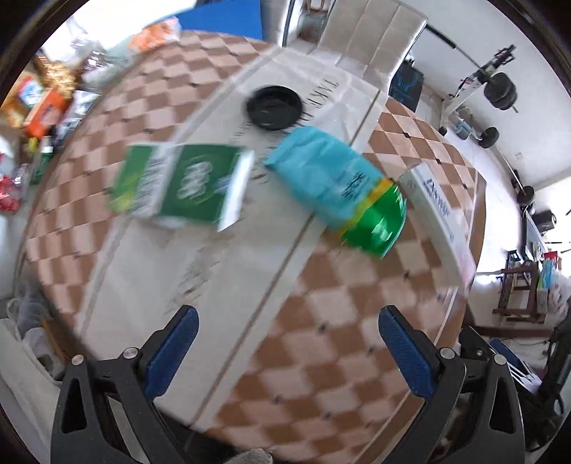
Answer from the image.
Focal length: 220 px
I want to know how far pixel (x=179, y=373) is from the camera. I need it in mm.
219 millimetres.
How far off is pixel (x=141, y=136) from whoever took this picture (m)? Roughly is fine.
0.27 metres.
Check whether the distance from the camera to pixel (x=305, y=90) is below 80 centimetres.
Yes.
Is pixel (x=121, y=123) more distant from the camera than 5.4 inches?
Yes.
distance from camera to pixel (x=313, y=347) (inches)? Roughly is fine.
10 inches.
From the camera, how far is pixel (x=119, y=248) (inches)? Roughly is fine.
9 inches.
